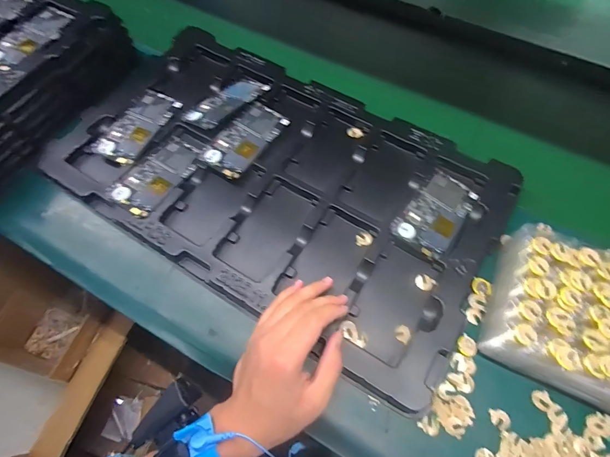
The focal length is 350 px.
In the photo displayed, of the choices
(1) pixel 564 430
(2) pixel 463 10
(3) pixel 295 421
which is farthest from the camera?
(2) pixel 463 10

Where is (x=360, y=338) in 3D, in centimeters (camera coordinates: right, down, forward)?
(6.0, 11.8, 37.3)

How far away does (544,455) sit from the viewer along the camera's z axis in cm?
33.0

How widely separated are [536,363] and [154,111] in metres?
0.546

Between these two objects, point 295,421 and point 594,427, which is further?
point 594,427

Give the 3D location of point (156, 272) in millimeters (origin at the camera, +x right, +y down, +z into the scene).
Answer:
(-175, 52, 410)

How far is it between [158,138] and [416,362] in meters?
0.421

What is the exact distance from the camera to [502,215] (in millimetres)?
427

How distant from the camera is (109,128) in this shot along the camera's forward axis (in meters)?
0.489

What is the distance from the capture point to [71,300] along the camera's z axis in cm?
105.2

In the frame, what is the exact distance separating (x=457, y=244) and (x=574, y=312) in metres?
0.127

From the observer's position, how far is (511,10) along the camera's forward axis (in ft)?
2.917

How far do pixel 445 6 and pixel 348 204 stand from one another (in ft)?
2.787

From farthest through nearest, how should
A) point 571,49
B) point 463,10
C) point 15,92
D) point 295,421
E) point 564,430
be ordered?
1. point 463,10
2. point 571,49
3. point 15,92
4. point 564,430
5. point 295,421

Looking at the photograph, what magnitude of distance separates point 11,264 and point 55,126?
582mm

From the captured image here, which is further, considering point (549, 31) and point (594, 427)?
point (549, 31)

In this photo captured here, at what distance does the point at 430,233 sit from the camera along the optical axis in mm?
411

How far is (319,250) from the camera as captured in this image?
42.2 cm

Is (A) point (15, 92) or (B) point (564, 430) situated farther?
(A) point (15, 92)

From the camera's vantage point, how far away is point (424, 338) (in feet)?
1.187

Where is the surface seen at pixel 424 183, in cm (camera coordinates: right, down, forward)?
(15.5, -5.8, 44.9)

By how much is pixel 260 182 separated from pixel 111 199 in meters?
0.183

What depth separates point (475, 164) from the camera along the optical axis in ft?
1.497
